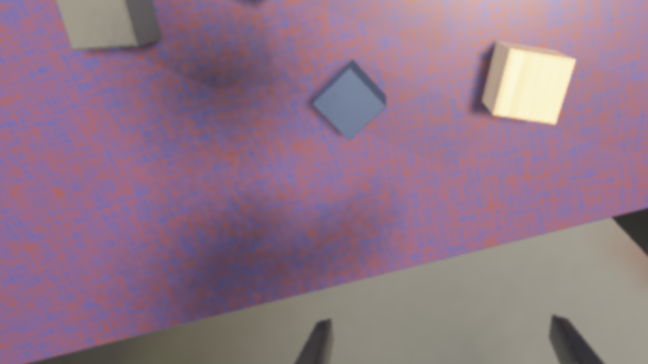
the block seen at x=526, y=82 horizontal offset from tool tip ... 2.2 inches right
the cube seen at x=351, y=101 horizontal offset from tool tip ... 1.5 inches left
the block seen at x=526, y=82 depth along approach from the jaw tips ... 6.0 inches
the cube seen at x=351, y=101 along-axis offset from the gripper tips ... 6.1 inches
